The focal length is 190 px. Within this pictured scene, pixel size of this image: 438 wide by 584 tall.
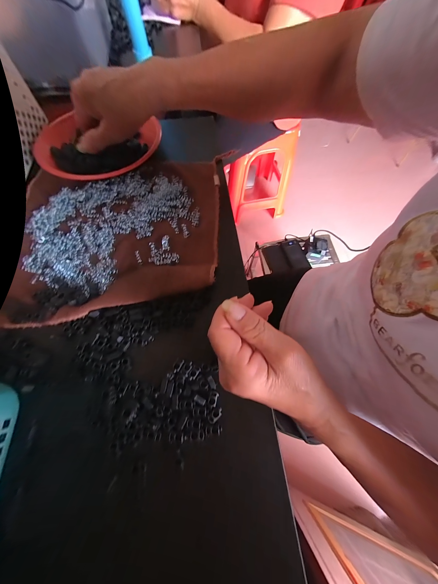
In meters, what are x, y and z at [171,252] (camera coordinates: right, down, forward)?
(-0.064, -0.054, 0.250)

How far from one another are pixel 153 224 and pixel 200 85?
17.0cm

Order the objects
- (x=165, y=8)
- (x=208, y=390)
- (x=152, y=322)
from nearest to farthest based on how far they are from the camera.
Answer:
(x=208, y=390) → (x=152, y=322) → (x=165, y=8)

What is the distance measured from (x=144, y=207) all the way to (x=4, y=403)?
26.0 centimetres

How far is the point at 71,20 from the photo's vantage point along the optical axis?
32.2cm

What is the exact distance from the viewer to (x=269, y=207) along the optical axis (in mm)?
1119

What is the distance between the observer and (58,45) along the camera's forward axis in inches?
13.63

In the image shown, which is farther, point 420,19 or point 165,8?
point 165,8

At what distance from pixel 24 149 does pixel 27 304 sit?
265 mm

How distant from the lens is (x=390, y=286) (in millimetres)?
192

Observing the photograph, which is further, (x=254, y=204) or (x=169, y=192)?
(x=254, y=204)

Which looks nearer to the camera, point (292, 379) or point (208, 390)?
point (292, 379)

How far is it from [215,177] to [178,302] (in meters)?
0.215

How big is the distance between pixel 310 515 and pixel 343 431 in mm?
676

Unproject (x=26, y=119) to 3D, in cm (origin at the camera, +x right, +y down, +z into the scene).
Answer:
(-31.1, -27.8, 30.1)

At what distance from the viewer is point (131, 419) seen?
178 millimetres

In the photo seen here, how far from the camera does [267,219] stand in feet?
3.892

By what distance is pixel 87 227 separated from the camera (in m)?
0.262

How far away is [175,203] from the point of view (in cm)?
27.3

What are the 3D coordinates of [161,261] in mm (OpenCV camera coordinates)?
(-75, -39, 243)

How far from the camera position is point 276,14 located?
462 millimetres

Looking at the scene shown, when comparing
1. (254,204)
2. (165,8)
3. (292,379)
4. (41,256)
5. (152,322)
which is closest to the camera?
(292,379)

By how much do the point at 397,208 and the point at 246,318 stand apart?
1.609m
